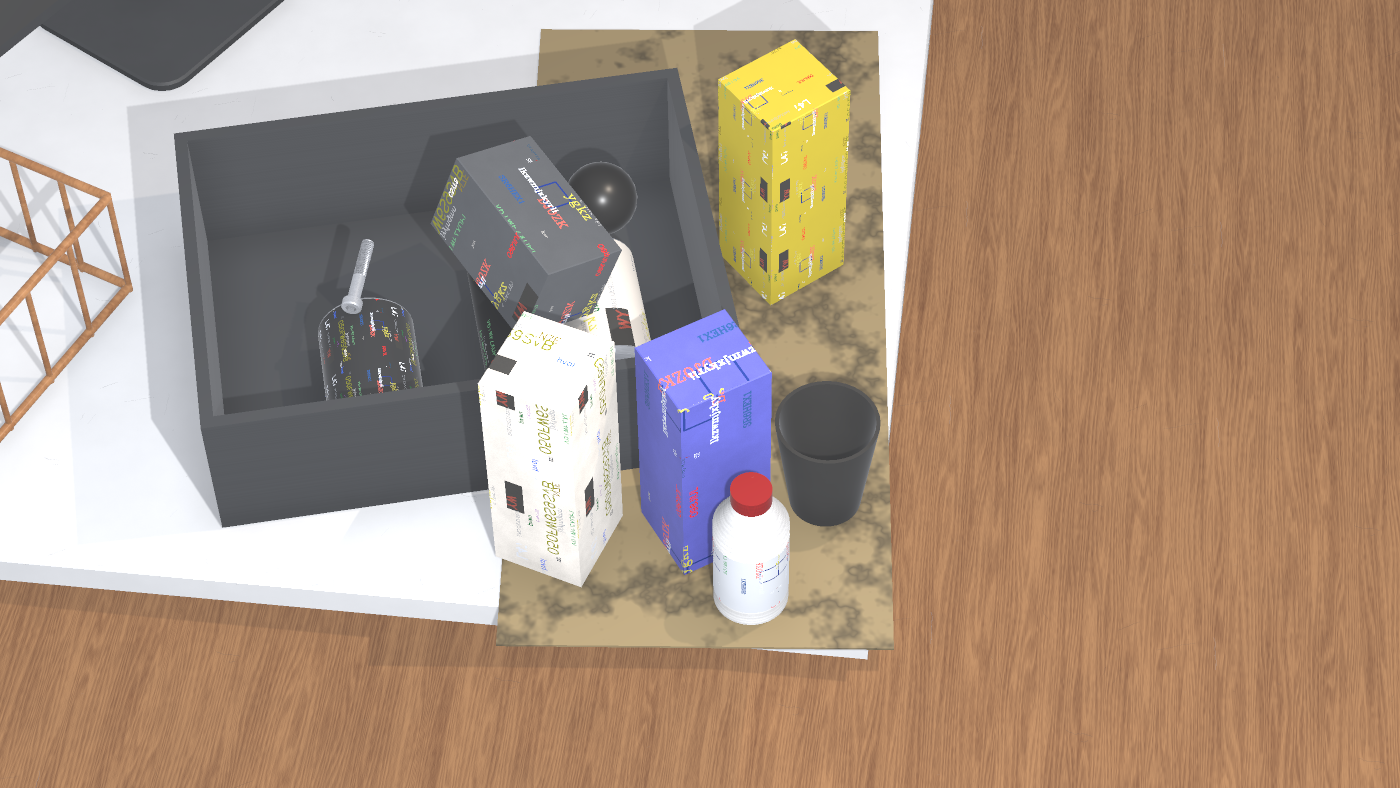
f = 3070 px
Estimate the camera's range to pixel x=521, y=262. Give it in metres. 2.27 m
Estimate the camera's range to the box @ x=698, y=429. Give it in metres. 2.15 m
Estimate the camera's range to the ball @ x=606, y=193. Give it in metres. 2.35 m
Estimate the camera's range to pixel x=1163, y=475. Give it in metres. 3.34 m
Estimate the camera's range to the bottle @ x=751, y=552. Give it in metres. 2.18 m
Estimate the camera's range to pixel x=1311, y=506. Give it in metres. 3.31 m
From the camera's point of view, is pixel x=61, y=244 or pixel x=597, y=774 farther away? Pixel x=597, y=774
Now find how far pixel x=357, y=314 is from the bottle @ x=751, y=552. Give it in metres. 0.38 m
